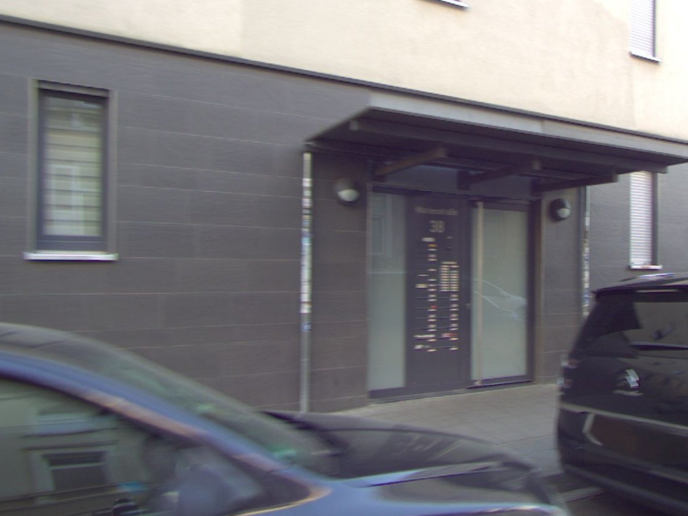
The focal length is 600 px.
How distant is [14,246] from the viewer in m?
5.09

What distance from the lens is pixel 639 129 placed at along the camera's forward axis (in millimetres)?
7848

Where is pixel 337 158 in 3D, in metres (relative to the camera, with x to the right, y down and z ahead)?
(-0.05, -0.97, 6.17)

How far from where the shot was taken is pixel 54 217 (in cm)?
539

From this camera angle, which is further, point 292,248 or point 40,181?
point 292,248

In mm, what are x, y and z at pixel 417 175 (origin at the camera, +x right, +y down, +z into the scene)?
(820, -869, 6538)

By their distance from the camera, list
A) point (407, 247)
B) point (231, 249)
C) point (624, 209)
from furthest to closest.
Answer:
point (624, 209)
point (407, 247)
point (231, 249)

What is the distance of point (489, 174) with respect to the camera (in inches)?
255

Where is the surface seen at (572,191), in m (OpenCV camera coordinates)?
(2.96, -0.83, 7.43)

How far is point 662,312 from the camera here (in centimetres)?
330

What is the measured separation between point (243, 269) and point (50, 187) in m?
1.71

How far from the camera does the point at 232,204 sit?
5727mm

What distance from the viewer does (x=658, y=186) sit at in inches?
319

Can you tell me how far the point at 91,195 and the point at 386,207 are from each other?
2.84 meters

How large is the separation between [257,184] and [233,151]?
14.0 inches

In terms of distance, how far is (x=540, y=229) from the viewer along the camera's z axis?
7.22 meters

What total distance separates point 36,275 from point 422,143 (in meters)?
3.63

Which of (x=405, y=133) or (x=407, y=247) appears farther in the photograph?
(x=407, y=247)

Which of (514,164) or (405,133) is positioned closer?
(405,133)

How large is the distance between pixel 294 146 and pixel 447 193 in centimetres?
190

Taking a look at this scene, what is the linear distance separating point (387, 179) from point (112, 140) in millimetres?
2636

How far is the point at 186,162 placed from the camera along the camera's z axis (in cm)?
557

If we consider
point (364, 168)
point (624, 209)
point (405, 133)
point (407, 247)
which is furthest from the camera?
point (624, 209)
